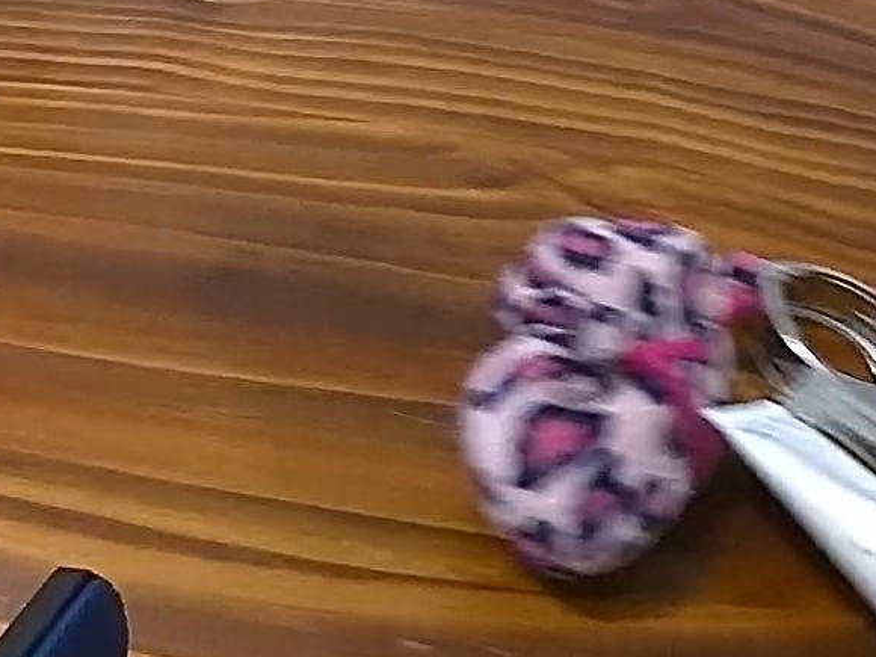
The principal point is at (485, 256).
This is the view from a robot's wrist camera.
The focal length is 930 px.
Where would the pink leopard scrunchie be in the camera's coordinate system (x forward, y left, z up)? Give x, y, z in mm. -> [175, -17, -16]
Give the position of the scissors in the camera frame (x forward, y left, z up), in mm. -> [229, -94, -9]
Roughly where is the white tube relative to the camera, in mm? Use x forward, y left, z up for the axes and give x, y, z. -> [179, -75, -43]
